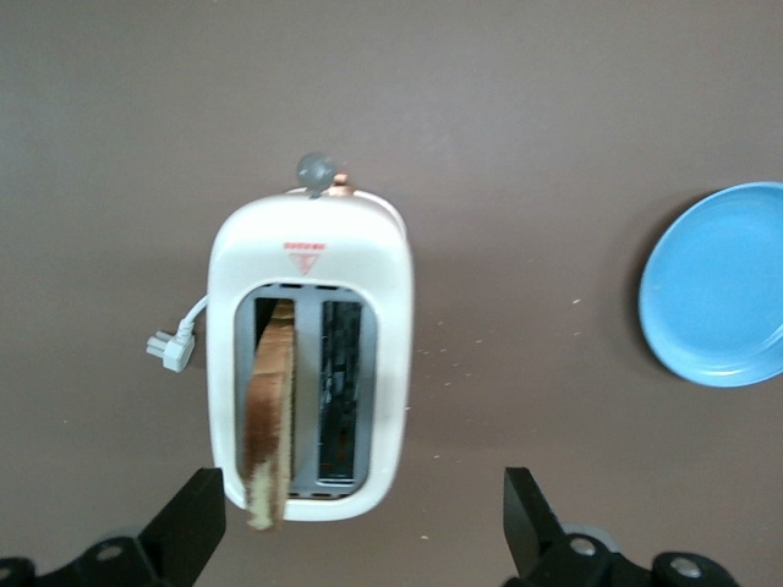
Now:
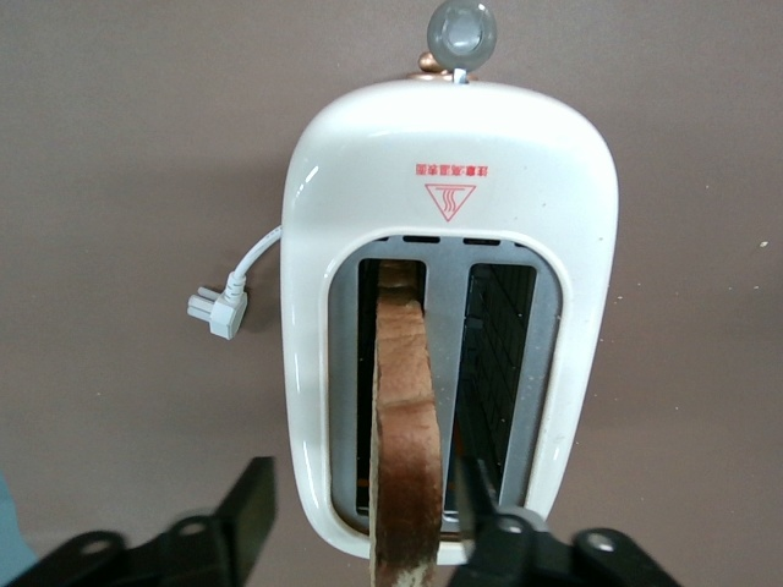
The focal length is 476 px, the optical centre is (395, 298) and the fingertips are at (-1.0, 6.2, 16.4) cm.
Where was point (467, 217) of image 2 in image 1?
[316, 272]
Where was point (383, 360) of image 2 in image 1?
[260, 352]
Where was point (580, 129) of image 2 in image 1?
[380, 223]
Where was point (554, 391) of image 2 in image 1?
[380, 383]
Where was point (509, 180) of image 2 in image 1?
[338, 251]
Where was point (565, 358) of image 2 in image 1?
[384, 361]
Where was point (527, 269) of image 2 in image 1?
[356, 305]
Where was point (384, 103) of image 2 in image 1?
[267, 209]
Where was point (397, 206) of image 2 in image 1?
[274, 266]
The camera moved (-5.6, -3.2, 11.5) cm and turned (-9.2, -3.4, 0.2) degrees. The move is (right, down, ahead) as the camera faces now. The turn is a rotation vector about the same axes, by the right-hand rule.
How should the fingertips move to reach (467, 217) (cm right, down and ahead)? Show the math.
Same point in image 1: (316, 272)
Lens distortion: small
With the camera's turn undone = (316, 272) rotated by (9.2, 3.4, -0.2) degrees = (343, 195)
Disparity in x = 343 − 467 = -124 px
Pixels from centre = 343 − 395 = -52 px
Depth = (focal length × move right − pixels from centre × move ahead) / disparity = (476 × (-5.6) − (-52) × 11.5) / (-124) = (-2665.6 − (-598)) / (-124) = -2067.6 / (-124) = 16.7 cm
Right of the camera = (x − centre x) × depth / focal length = (467 − 395) × 16.7 / 476 = 2.5 cm
Down from the camera = (y − centre y) × depth / focal length = (217 − 298) × 16.7 / 476 = -2.8 cm
From the fingertips = (right, down, depth) − fingertips = (2.5, -2.8, 16.7) − (-1.0, 6.2, 16.4) = (3.5, -9.0, 0.3) cm
Between the fingers? no
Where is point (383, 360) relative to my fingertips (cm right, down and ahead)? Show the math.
Same point in image 1: (260, 352)
Lens distortion: small
With the camera's turn undone = (260, 352) rotated by (9.2, 3.4, -0.2) degrees = (291, 275)
Disparity in x = 291 − 383 = -92 px
Pixels from centre = 291 − 395 = -104 px
Depth = (focal length × move right − pixels from centre × move ahead) / disparity = (476 × (-5.6) − (-104) × 11.5) / (-92) = (-2665.6 − (-1196)) / (-92) = -1469.6 / (-92) = 16.0 cm
Right of the camera = (x − centre x) × depth / focal length = (383 − 395) × 16.0 / 476 = -0.4 cm
Down from the camera = (y − centre y) × depth / focal length = (360 − 298) × 16.0 / 476 = 2.1 cm
From the fingertips = (right, down, depth) − fingertips = (-0.4, 2.1, 16.0) − (-1.0, 6.2, 16.4) = (0.6, -4.1, -0.4) cm
Between the fingers? no
